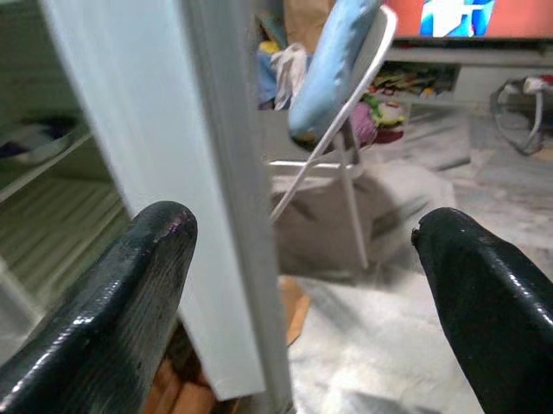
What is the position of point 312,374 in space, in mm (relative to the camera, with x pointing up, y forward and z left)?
(-438, 892, -91)

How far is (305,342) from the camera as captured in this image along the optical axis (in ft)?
3.140

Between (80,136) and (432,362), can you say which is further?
(432,362)

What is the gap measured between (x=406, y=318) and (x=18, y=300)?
3.035 feet

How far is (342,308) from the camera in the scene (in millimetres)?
1036

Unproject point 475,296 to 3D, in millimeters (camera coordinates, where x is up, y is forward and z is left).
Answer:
(-20, 75, -43)

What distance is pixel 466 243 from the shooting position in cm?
7.8

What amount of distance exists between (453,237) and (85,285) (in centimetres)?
8.0

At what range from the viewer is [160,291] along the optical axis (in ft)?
0.246

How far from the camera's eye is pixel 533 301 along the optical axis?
2.42 inches

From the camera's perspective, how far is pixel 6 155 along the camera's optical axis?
0.480m

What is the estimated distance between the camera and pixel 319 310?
3.388ft

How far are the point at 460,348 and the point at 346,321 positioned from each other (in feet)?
3.208

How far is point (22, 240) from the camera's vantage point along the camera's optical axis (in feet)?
1.995

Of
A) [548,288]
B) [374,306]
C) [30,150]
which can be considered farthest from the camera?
[374,306]

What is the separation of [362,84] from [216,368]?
0.648m

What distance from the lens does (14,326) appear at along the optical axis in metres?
0.407

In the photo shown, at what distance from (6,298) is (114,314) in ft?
1.359

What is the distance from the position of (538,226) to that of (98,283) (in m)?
1.536

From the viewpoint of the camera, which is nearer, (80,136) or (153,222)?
(153,222)

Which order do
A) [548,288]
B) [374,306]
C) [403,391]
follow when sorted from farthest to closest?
1. [374,306]
2. [403,391]
3. [548,288]

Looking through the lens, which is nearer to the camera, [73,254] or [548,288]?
[548,288]

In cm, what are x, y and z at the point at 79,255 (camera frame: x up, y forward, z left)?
(-8.6, 57.7, 32.8)
